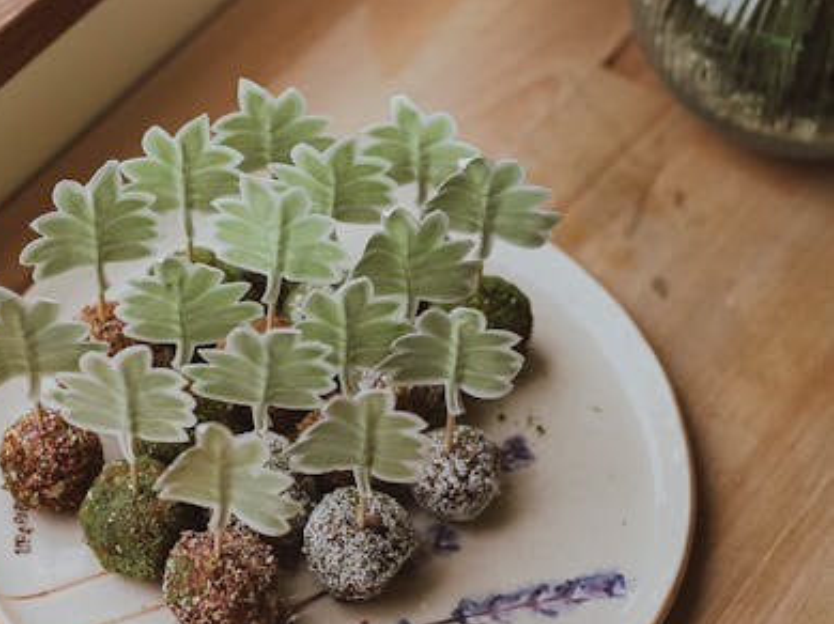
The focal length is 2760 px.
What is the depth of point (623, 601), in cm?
88.4
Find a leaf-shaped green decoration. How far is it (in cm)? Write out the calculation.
Position in the image: (264, 372)
Edges: (184, 370), (332, 372)
Apparent span = √((332 - 184)² + (372 - 370)²) = 148 px
Actual span ≈ 4.5 cm
Distance from the camera = focal length · actual span / apparent span = 2760 · 4.5 / 148 = 83.9 cm
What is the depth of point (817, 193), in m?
1.00
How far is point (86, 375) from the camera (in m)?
0.83
